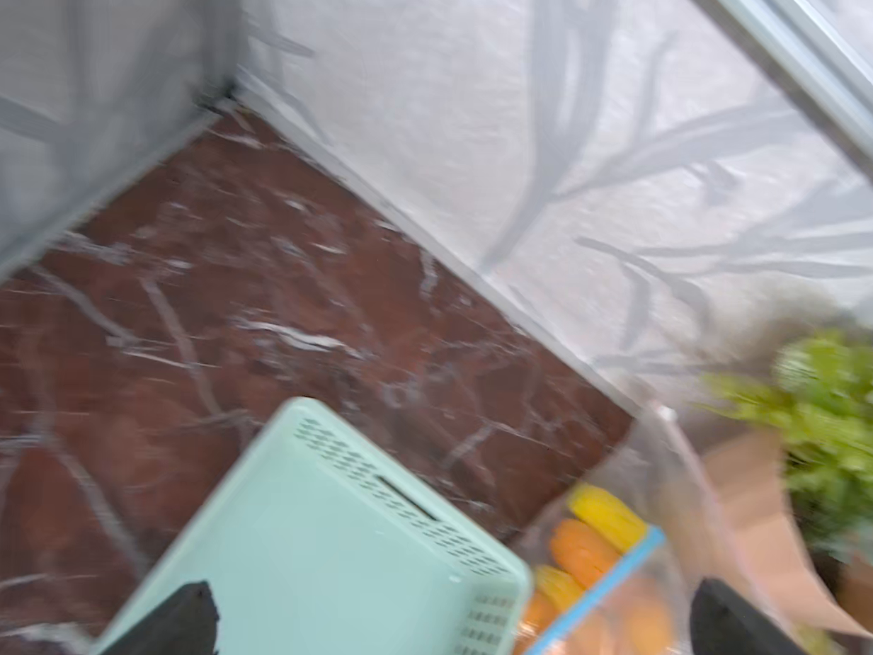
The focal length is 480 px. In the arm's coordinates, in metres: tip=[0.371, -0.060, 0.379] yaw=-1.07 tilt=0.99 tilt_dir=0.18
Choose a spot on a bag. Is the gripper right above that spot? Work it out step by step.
Bag: pixel (602, 644)
Going straight down, the gripper lands at: (252, 590)
Gap right in the picture ≈ 0.318 m
Gap up in the picture ≈ -0.043 m
Picture right, in the arm's axes = (cos(yaw), sin(yaw)) = (cos(-1.07), sin(-1.07)) = (0.480, -0.877)
Picture up, in the arm's axes = (-sin(yaw), cos(yaw)) = (0.877, 0.480)
Move = gap right × picture right + gap up × picture up = 0.318 × (0.480, -0.877) + (-0.043) × (0.877, 0.480) = (0.115, -0.300) m
Goal = tip + move = (0.371, -0.060) + (0.115, -0.300) = (0.486, -0.360) m
Length of the move = √(0.115² + (-0.300)²) = 0.321 m
Lined up (within 0.02 m)? 0.321 ≥ 0.02, so no
